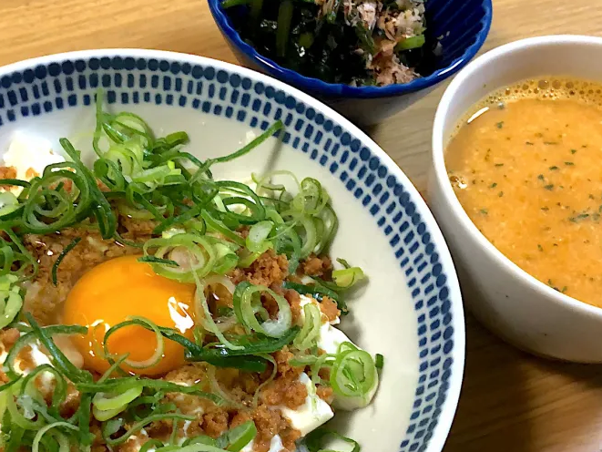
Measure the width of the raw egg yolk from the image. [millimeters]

About 40 mm, judging by the image.

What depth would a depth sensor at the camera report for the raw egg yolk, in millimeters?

The raw egg yolk sits about 275 mm away.

